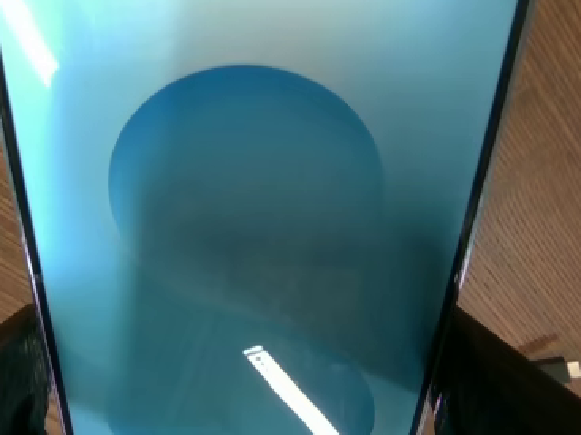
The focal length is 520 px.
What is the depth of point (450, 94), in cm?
6.9
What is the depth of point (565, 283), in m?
0.242
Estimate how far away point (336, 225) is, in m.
0.078
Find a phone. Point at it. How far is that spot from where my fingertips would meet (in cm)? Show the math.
Where the fingertips would meet: pixel (243, 333), depth: about 9.5 cm
Phone: pixel (252, 21), depth: about 6.6 cm
Forward = object depth - fingertip depth = 6.6 - 9.5 = -2.9 cm
Right of the fingertips: about 0.2 cm
Down from the fingertips: about -5.0 cm
Straight-line distance = sqrt(forward^2 + right^2 + down^2) = sqrt((-2.9)^2 + 0.2^2 + (-5.0)^2) = 5.8 cm
